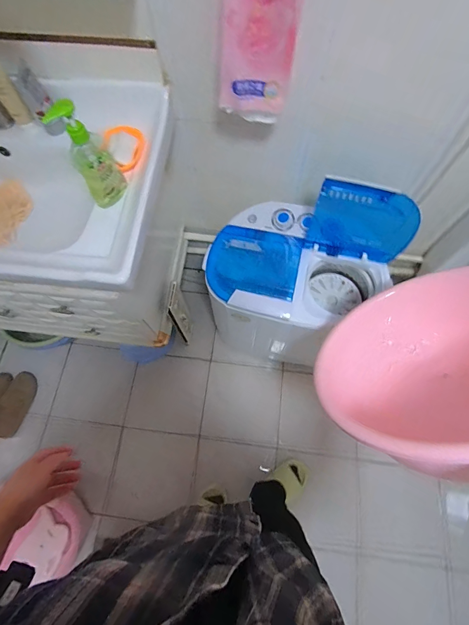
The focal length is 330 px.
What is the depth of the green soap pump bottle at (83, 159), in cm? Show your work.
Opposite edges: (53, 103), (117, 201)
True size ≈ 21.6 cm
Apparent size = sqrt((117 - 53)^2 + (201 - 103)^2) = 117 px
Distance = focal length * true size / apparent size = 330 * 21.6 / 117 = 60.9 cm
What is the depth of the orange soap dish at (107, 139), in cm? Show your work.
Opposite edges: (124, 125), (124, 174)
True size ≈ 10.4 cm
Apparent size = 174 - 125 = 49 px
Distance = focal length * true size / apparent size = 330 * 10.4 / 49 = 70.0 cm
